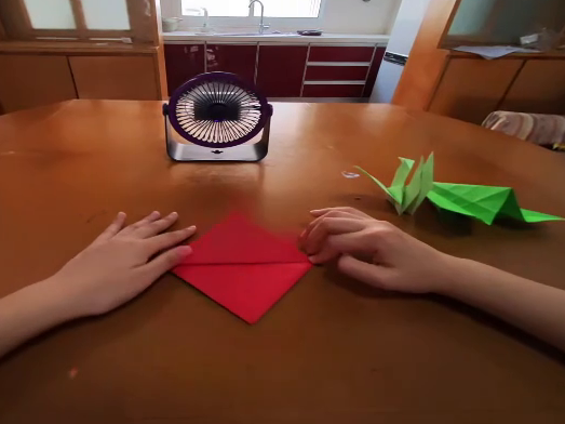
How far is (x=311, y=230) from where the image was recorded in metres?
0.357

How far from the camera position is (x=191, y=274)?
1.043 feet

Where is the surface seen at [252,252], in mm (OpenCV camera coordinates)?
(-30, 51, 350)

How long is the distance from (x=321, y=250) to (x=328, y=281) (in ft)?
0.118

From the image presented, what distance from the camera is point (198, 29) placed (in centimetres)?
266.2

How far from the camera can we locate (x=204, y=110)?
0.474m

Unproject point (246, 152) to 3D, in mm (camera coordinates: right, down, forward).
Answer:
(-60, -131, 563)

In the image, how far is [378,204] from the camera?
0.469 metres

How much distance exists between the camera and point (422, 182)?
418 millimetres

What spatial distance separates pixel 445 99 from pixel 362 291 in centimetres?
186.1

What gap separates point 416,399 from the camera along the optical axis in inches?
10.53

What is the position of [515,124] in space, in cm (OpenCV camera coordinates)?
(97.6, -50.6, 157.6)

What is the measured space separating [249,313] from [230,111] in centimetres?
36.7

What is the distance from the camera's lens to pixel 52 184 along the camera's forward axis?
42.2 centimetres

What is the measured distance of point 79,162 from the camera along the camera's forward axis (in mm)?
488
